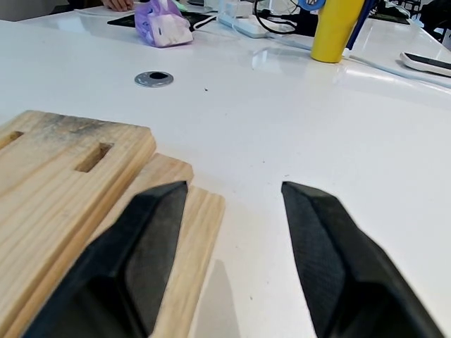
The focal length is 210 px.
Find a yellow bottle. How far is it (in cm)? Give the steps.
Pixel: (337, 29)
Edge pixels: (317, 21), (349, 34)
Apparent size = √((349 - 317)² + (34 - 21)²) = 35 px
Physical size ≈ 6.9 cm
Depth = focal length × physical size / apparent size = 210 × 6.9 / 35 = 41.4 cm
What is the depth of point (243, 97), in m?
0.317
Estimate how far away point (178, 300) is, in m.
0.108
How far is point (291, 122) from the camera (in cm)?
27.5
